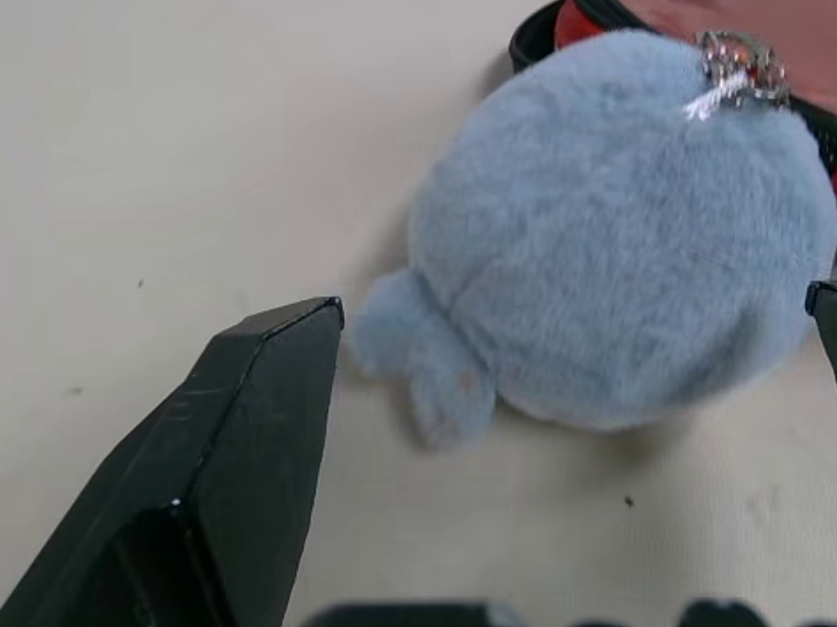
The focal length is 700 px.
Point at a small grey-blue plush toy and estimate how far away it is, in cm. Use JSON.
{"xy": [620, 248], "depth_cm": 11.1}
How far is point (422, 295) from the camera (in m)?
0.13
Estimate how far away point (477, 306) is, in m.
0.12
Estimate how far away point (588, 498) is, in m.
0.13
